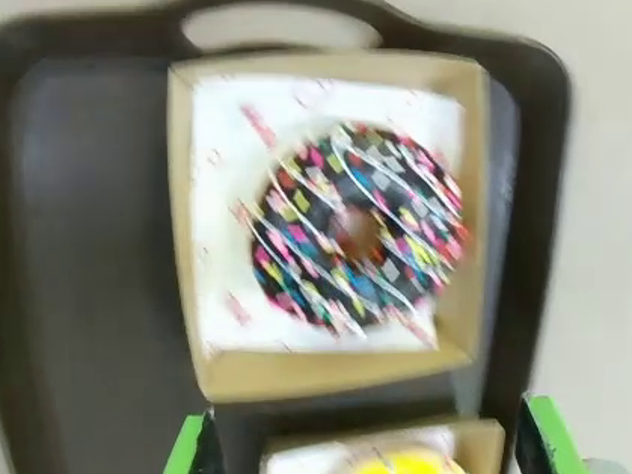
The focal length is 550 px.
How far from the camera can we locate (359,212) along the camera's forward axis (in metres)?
0.225

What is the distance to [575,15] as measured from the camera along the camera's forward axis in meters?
0.262

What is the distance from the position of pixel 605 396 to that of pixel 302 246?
25.0 cm

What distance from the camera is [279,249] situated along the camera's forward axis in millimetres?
226

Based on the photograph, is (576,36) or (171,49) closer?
(171,49)

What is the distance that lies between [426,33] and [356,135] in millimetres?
61

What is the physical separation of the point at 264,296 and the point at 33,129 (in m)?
0.134

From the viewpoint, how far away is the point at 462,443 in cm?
27.9

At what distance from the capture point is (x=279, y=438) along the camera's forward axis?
0.285 meters

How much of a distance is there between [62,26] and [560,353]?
0.325 m

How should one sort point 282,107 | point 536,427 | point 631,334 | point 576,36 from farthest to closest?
point 631,334 > point 576,36 > point 282,107 > point 536,427

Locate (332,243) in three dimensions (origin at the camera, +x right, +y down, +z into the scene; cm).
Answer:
(0.7, 0.3, 22.6)

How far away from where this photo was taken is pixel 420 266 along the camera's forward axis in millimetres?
232

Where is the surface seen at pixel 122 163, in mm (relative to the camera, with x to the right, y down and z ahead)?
(-89, -34, 240)

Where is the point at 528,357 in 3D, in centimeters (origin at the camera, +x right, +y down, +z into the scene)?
(11.5, 6.5, 27.7)

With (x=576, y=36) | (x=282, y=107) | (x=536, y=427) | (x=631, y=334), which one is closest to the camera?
(x=536, y=427)

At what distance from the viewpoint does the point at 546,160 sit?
0.258 m

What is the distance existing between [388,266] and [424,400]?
10.7cm

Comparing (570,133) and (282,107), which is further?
(570,133)

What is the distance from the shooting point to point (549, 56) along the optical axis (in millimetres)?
238

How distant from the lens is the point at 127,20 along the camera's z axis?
213mm

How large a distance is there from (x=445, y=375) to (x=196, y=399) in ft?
0.449

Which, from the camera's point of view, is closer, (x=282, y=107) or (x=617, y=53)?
(x=282, y=107)
